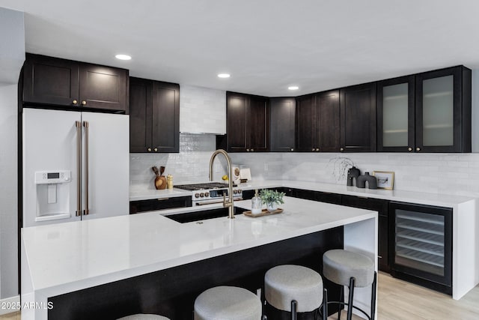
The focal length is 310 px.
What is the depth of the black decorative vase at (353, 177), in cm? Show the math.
Edge pixels: (353, 166), (353, 186)
Real size ≈ 29.5 cm
Size in the image = 186 - 166 = 20 px
Distance = focal length × real size / size in the image = 310 × 29.5 / 20 = 457.2 cm
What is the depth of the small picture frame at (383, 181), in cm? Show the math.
Edge pixels: (372, 174), (394, 174)
Real size ≈ 30.9 cm
Size in the image = 394 - 372 = 22 px
Distance = focal length × real size / size in the image = 310 × 30.9 / 22 = 435.4 cm
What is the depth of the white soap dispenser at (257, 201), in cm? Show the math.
Edge pixels: (257, 189), (256, 214)
Real size ≈ 19.4 cm
Size in the image = √((257 - 256)² + (214 - 189)²) = 25 px
Distance = focal length × real size / size in the image = 310 × 19.4 / 25 = 240.6 cm
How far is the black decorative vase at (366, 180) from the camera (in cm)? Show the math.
Edge pixels: (355, 181), (377, 181)
Real size ≈ 30.5 cm
Size in the image = 377 - 355 = 22 px
Distance = focal length × real size / size in the image = 310 × 30.5 / 22 = 429.8 cm
